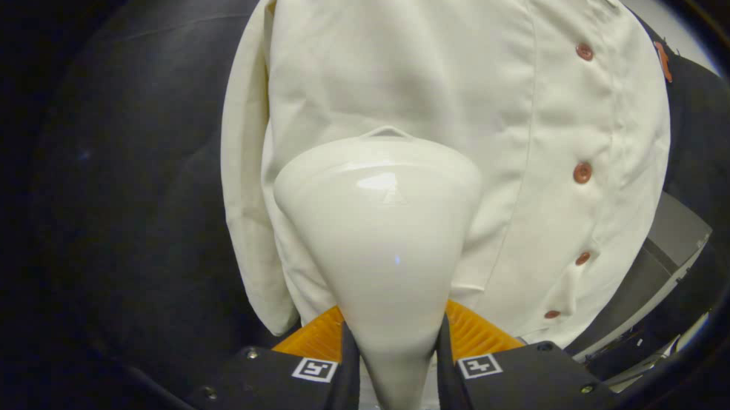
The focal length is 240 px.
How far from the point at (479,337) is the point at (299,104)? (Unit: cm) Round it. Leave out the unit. 17
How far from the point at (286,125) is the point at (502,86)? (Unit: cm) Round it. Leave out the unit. 14
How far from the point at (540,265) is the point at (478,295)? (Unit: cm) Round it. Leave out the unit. 6
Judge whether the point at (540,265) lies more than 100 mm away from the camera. yes
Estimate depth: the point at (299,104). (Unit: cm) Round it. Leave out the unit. 13
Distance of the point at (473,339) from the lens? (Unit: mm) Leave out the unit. 81
